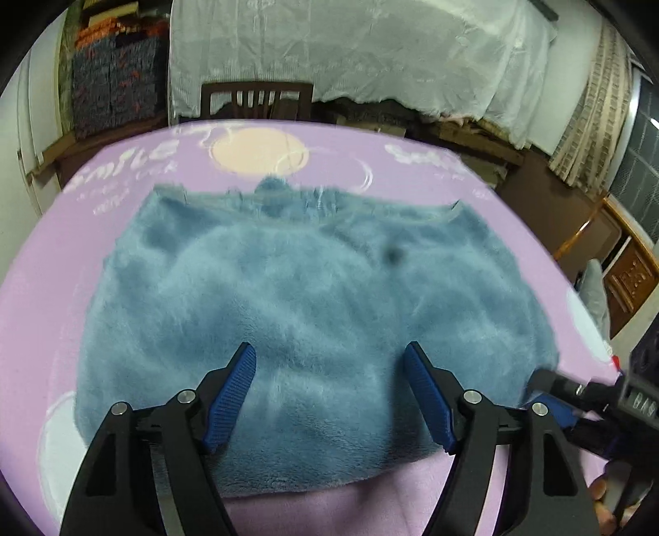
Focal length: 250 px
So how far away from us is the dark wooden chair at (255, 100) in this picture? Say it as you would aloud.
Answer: twenty-five inches
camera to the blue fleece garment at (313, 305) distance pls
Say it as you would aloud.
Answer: five inches
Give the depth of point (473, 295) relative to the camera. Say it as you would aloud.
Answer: six inches
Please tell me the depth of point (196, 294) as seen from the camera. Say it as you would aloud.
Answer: five inches
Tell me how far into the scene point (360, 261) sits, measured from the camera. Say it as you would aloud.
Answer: six inches
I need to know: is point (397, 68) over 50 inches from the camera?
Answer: no
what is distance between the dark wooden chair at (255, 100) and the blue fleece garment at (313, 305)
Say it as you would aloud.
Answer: thirty-one inches
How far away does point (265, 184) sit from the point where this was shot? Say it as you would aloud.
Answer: eight inches
